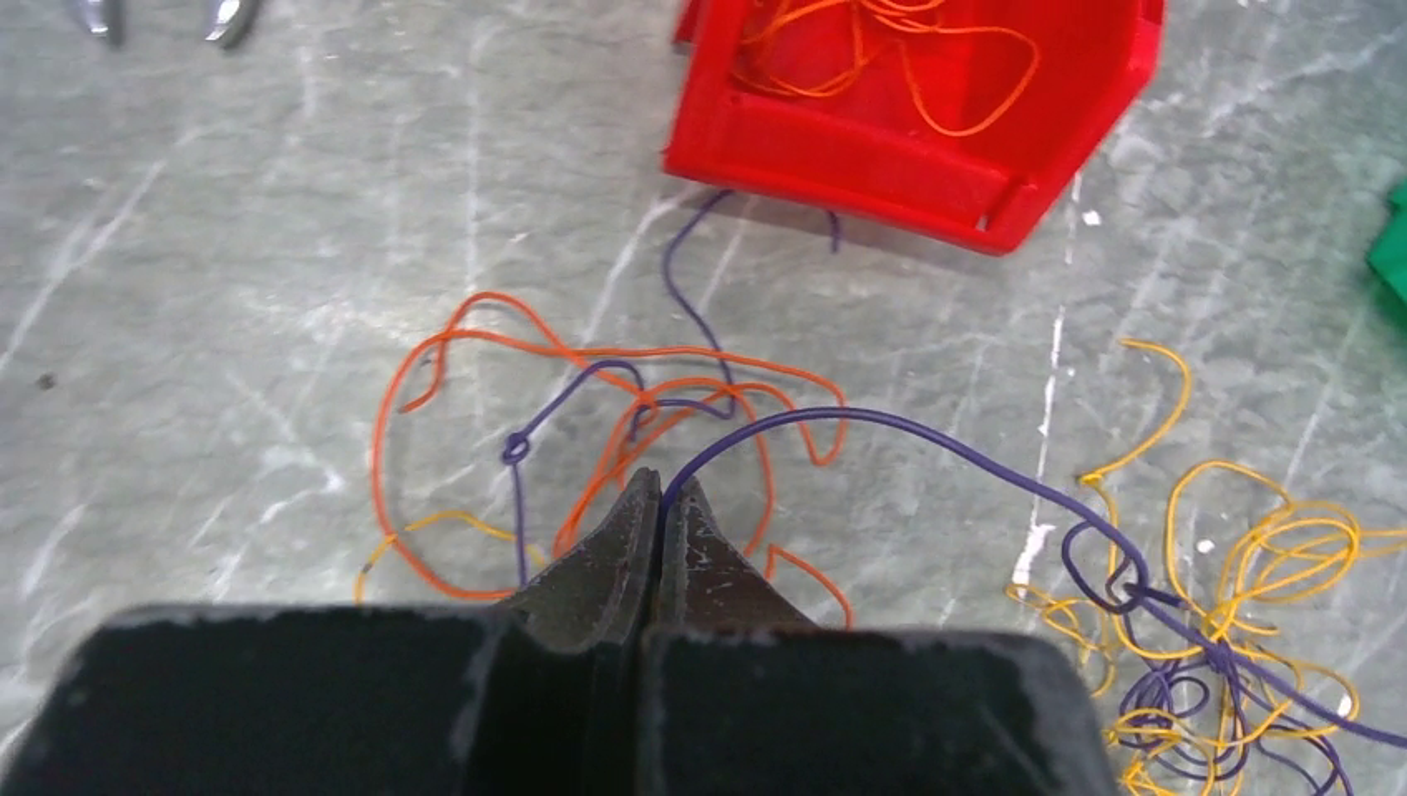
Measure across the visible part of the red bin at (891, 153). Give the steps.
Actual size ≈ 12.3 cm
Opposite edges: (674, 126), (1110, 126)
Size in pixels = 1110 − 674 = 436 px
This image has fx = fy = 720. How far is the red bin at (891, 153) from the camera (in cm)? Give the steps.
Distance from the camera = focal length × actual size ÷ size in pixels = 720 × 12.3 ÷ 436 = 20.3 cm
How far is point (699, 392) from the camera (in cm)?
24.0
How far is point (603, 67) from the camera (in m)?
0.231
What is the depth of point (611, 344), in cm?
23.2
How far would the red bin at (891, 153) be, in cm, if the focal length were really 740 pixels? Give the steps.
Distance from the camera = focal length × actual size ÷ size in pixels = 740 × 12.3 ÷ 436 = 20.9 cm
